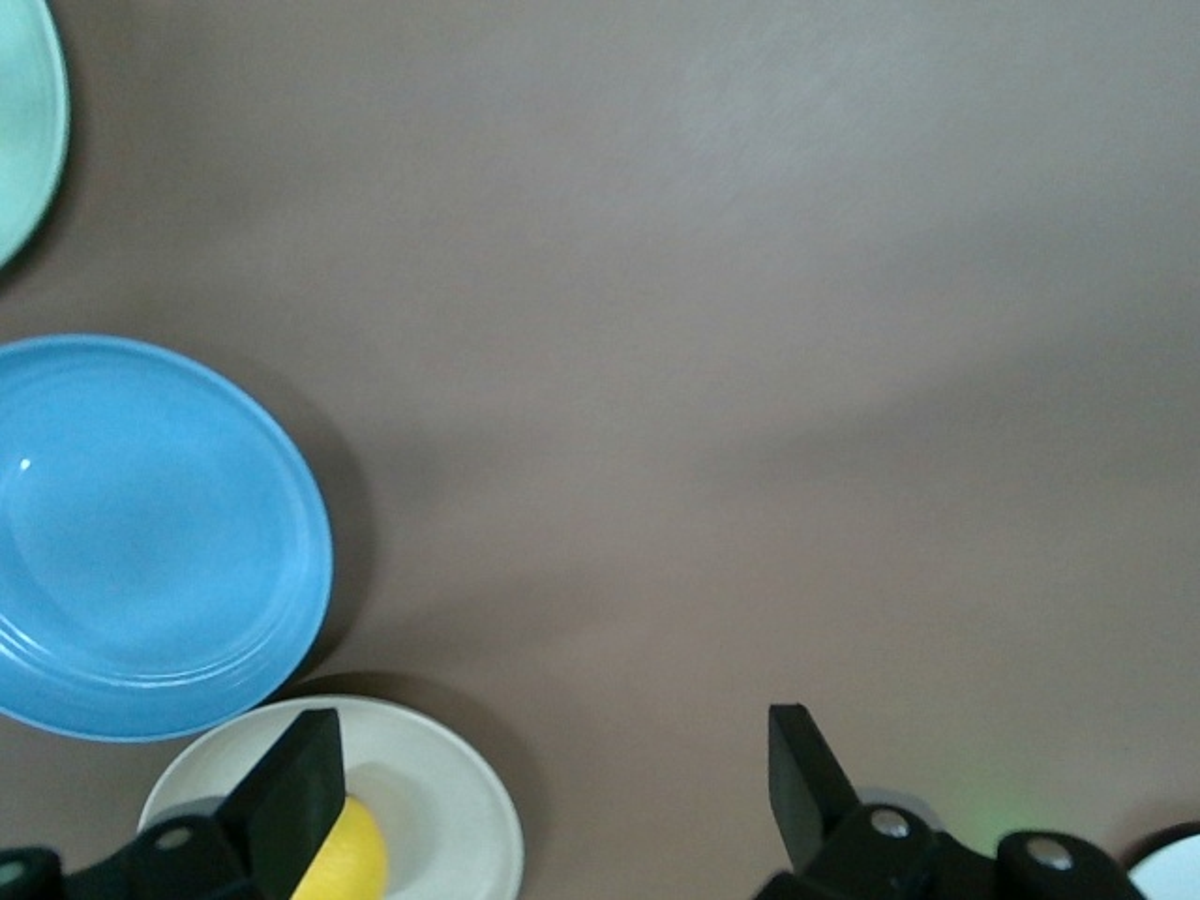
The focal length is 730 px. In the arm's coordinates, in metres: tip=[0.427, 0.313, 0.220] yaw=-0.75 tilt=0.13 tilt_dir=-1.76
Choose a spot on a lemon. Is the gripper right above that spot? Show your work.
Lemon: at (347, 870)
Where the gripper would land: (548, 471)
Gap right in the image ≈ -0.107 m
Gap up in the image ≈ -0.192 m
Image right, in the arm's axes = (cos(yaw), sin(yaw)) = (cos(-0.75), sin(-0.75)) = (0.732, -0.682)
Image up, in the arm's axes = (-sin(yaw), cos(yaw)) = (0.682, 0.732)
Move = gap right · image right + gap up · image up = -0.107 · (0.732, -0.682) + (-0.192) · (0.682, 0.732) = (-0.209, -0.068) m
New position = tip + move = (0.427, 0.313) + (-0.209, -0.068) = (0.218, 0.245) m
Distance to move = √((-0.209)² + (-0.068)²) = 0.220 m
Lined up (within 0.02 m)? 0.220 ≥ 0.02, so no
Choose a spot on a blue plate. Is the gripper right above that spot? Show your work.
Blue plate: at (169, 548)
Where the gripper would land: (548, 471)
Gap right in the image ≈ -0.189 m
Gap up in the image ≈ -0.031 m
Image right, in the arm's axes = (cos(yaw), sin(yaw)) = (cos(-0.75), sin(-0.75)) = (0.732, -0.682)
Image up, in the arm's axes = (-sin(yaw), cos(yaw)) = (0.682, 0.732)
Move = gap right · image right + gap up · image up = -0.189 · (0.732, -0.682) + (-0.031) · (0.682, 0.732) = (-0.159, 0.106) m
New position = tip + move = (0.427, 0.313) + (-0.159, 0.106) = (0.268, 0.419) m
Distance to move = √((-0.159)² + 0.106²) = 0.191 m
Lined up (within 0.02 m)? 0.191 ≥ 0.02, so no
